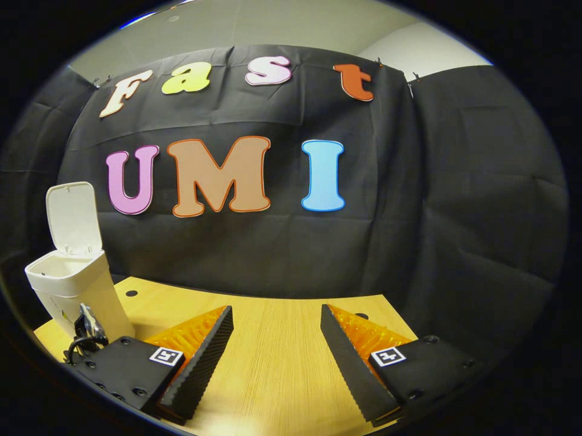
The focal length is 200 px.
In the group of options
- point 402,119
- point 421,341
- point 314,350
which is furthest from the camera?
point 402,119

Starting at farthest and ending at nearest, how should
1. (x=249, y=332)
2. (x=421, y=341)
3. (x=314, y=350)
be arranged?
(x=249, y=332)
(x=314, y=350)
(x=421, y=341)

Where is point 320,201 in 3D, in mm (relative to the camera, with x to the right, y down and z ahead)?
(105, -67, 700)

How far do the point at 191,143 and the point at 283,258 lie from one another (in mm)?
596

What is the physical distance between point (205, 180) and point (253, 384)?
2.304 ft

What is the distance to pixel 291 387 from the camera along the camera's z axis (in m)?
0.254

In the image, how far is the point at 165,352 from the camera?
5.6 centimetres

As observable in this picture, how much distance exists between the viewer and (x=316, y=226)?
71.0 cm

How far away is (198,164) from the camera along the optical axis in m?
0.638

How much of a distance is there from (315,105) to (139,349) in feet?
2.771

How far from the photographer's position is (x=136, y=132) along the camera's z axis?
56.4 cm

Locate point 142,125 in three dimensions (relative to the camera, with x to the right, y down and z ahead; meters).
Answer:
(-0.599, -0.468, 0.569)

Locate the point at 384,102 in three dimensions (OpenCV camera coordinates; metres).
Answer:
(0.415, -0.586, 0.670)

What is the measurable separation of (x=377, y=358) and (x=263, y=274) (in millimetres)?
696

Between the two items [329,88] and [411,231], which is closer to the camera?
[329,88]

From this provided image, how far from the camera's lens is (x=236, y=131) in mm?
638

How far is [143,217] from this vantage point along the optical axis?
25.12 inches

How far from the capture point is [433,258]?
69.3cm

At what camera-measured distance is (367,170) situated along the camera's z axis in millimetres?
702

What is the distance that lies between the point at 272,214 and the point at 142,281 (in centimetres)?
67.8

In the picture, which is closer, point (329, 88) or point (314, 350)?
point (314, 350)

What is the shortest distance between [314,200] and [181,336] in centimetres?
64.9

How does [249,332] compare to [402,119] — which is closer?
[249,332]
